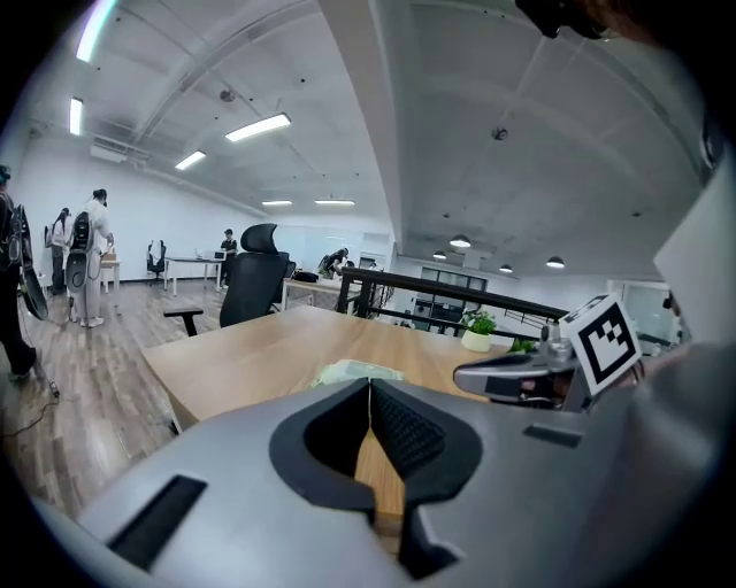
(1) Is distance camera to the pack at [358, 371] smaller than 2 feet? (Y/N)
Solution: Y
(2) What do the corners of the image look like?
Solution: Dark, from the fisheye lens
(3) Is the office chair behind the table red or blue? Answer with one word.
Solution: Black
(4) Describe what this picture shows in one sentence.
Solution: A wide-angle view over a grey gripper shows a wooden table with a potted plant and an office chair beside it, in a bright white room where several people are standing.
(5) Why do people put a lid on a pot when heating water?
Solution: A lid keeps the heat in, so the water boils faster.
